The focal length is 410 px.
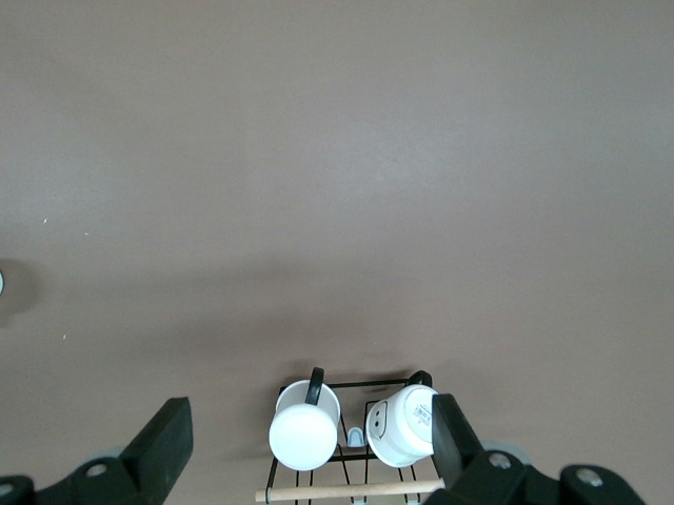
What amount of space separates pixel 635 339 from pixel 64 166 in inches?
36.66

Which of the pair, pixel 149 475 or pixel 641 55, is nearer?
pixel 149 475

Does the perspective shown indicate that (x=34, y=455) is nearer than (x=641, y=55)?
No

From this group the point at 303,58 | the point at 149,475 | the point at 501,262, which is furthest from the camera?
the point at 501,262

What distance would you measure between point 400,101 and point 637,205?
1.312ft

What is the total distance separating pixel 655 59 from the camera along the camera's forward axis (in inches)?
23.43

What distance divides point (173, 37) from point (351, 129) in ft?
0.949

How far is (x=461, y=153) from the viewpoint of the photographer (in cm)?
61.1

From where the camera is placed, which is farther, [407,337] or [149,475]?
[407,337]

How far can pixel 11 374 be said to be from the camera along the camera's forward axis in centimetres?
64.8

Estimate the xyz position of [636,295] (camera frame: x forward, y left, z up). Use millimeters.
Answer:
(641, -472, -65)

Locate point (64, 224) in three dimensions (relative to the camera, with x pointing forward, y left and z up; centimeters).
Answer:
(61.8, 42.1, 4.5)

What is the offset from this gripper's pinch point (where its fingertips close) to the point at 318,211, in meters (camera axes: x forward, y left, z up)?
(0.456, 0.021, 0.124)

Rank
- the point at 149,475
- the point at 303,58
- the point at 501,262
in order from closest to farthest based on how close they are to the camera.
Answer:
1. the point at 149,475
2. the point at 303,58
3. the point at 501,262

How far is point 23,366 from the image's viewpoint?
64.6 cm

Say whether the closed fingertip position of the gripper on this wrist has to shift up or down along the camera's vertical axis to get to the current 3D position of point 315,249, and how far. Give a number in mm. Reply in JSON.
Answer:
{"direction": "up", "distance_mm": 66}

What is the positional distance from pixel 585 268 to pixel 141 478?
684 millimetres

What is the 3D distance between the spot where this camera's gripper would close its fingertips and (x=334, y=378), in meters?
0.510

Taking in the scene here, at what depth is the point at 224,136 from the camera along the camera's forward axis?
0.604m

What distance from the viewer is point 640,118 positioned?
1.988 feet

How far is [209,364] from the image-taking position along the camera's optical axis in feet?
2.130

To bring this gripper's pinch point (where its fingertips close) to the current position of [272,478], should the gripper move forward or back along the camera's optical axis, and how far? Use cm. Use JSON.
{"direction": "forward", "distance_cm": 38.6}

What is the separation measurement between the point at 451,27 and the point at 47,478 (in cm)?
95.6

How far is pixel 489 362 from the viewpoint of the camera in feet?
2.145

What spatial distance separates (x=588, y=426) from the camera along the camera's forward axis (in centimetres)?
67.0

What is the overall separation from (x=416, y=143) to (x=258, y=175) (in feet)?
0.791

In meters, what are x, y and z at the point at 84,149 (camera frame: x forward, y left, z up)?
(0.604, 0.381, 0.156)
